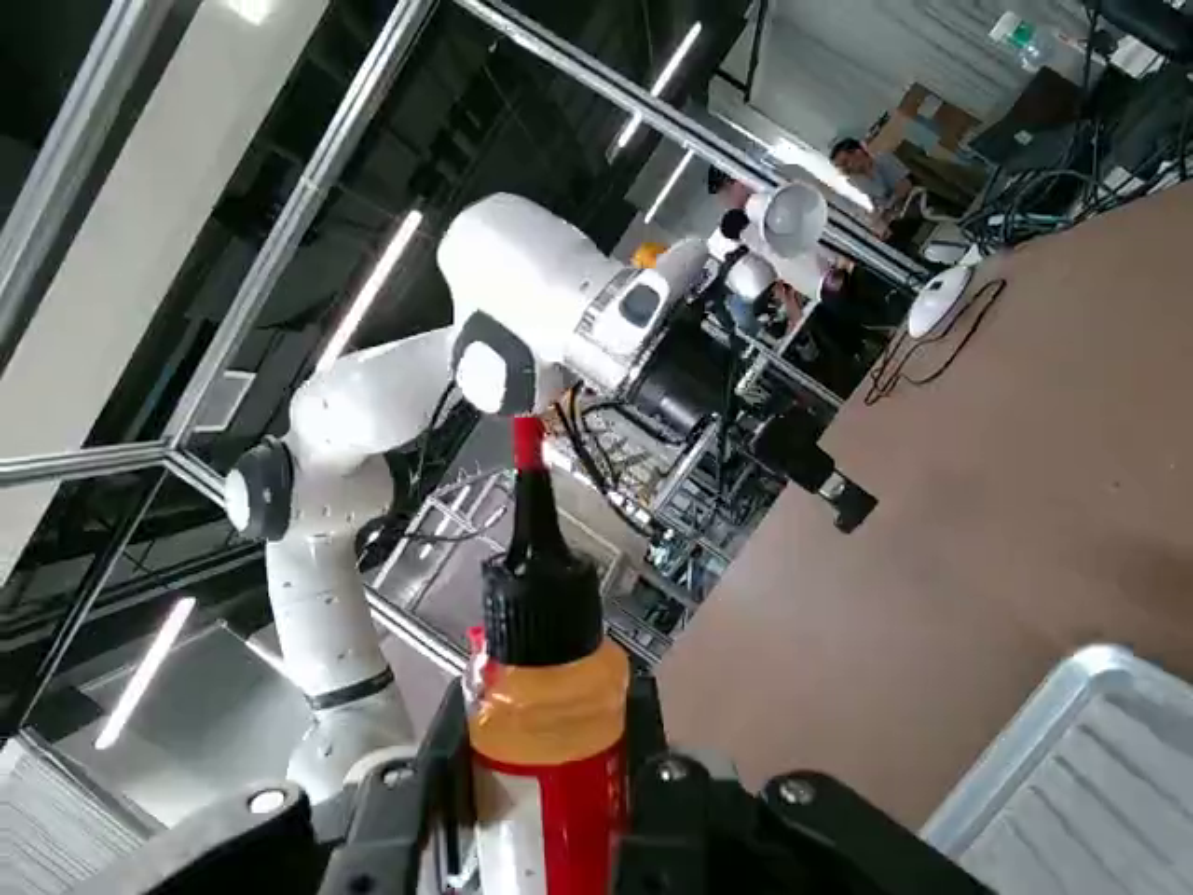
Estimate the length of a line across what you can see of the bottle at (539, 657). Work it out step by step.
Actual size ≈ 2.6 cm
Edge pixels: (483, 656), (627, 660)
Size in pixels = √((627 − 483)² + (660 − 656)²) = 144 px
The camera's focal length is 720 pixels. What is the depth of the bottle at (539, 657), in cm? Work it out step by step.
Depth = focal length × actual size / size in pixels = 720 × 2.6 / 144 = 13.0 cm
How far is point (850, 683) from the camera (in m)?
0.629
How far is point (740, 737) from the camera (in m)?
0.782
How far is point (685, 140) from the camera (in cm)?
135.4
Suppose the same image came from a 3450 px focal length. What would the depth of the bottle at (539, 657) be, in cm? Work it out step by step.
Depth = focal length × actual size / size in pixels = 3450 × 2.6 / 144 = 62.3 cm
